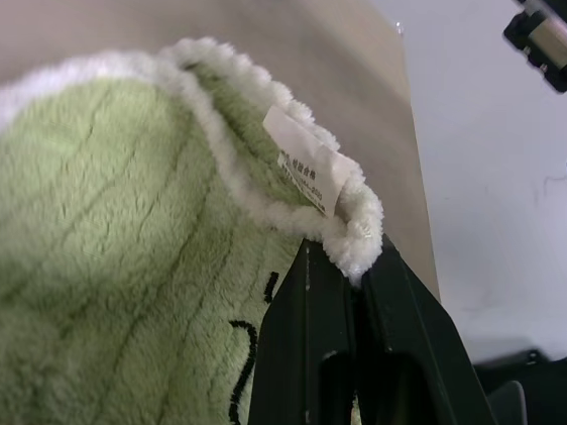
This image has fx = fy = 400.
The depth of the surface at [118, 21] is eighteen centimetres.
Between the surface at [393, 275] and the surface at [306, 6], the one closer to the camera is the surface at [393, 275].
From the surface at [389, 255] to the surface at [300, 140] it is three centimetres.
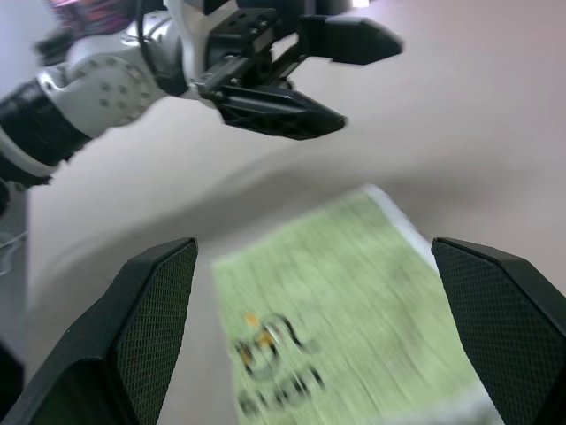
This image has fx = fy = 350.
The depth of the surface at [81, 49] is twenty-four centimetres.
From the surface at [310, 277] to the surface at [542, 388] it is eighteen centimetres.
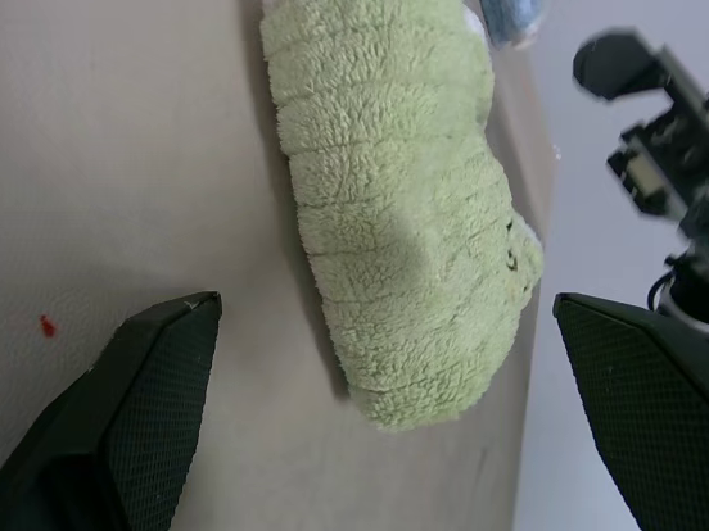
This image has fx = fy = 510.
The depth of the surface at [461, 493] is twenty-one centimetres.
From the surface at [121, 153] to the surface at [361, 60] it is six centimetres.
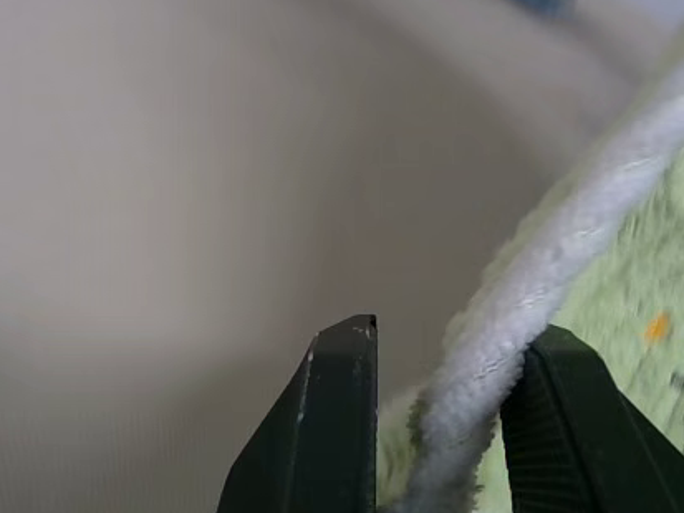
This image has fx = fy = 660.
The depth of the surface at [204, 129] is eighteen centimetres.
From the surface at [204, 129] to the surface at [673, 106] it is thirteen centimetres.
